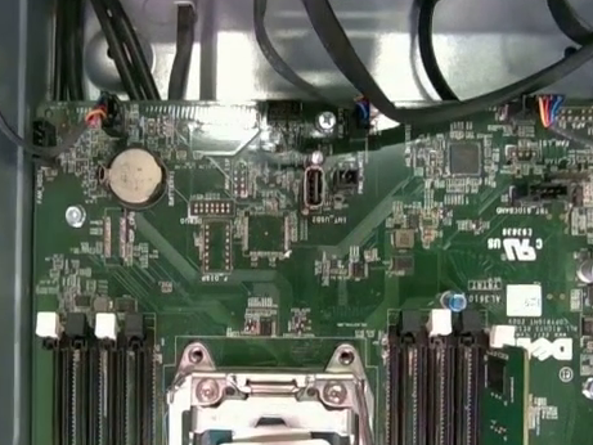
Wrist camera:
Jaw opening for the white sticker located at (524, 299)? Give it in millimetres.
Looks like 14 millimetres.
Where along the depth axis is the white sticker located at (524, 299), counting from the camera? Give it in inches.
Its depth is about 7.5 inches.
